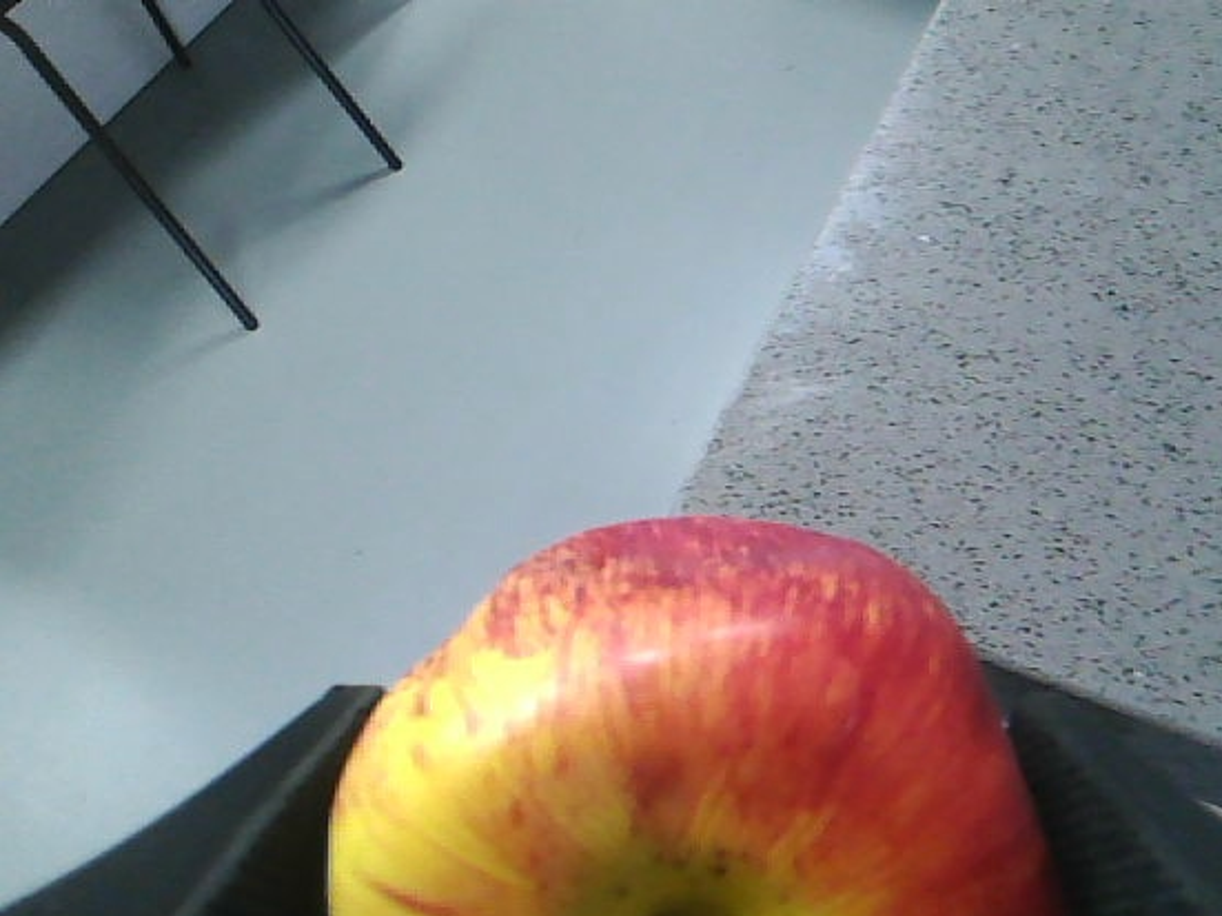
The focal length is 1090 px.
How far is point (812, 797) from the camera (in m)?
0.09
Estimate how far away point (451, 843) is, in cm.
8.7
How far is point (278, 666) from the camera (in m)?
1.27
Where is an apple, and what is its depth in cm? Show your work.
Location: (695, 808)
Edges: (338, 790), (1025, 790)
Apparent size = 1025 - 338 = 687 px
Physical size ~ 6.0 cm
Distance = focal length * physical size / apparent size = 1090 * 6.0 / 687 = 9.5 cm
